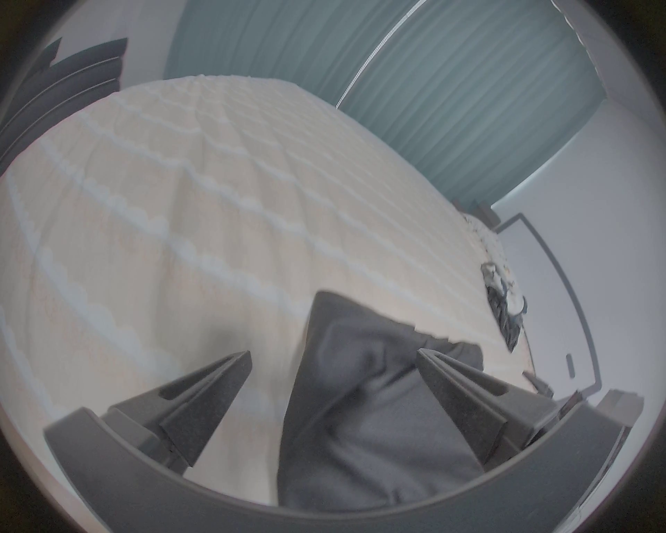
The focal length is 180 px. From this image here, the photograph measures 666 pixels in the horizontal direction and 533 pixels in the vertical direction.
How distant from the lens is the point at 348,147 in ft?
1.473

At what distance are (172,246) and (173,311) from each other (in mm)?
50

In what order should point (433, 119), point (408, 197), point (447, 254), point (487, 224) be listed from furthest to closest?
point (487, 224) > point (433, 119) > point (408, 197) > point (447, 254)

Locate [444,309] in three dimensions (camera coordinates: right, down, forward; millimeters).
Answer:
(202, 78, 286)

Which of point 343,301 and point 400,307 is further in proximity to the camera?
point 400,307

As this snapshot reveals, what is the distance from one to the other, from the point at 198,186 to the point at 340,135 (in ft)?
1.617

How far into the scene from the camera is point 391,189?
44.7 cm

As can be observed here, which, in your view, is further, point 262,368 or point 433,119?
point 433,119

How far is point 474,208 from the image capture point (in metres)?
1.506

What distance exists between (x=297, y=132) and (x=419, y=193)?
51.2 centimetres

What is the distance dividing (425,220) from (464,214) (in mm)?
1125

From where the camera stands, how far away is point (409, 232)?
0.355 meters

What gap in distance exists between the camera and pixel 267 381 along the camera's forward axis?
10.3 centimetres

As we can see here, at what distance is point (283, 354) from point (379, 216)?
10.82 inches

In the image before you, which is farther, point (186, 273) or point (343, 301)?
point (343, 301)

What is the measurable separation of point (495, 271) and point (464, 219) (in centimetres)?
77.1

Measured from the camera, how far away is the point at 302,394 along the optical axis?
0.108m

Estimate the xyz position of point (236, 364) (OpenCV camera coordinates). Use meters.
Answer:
(-0.048, 0.049, 0.077)

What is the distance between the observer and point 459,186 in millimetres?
1379

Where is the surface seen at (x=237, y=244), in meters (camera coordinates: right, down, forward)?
(-0.079, -0.019, 0.141)

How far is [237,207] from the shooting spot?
157 millimetres

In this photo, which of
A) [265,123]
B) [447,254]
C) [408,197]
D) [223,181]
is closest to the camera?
[223,181]

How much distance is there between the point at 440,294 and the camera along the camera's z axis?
30.2 cm
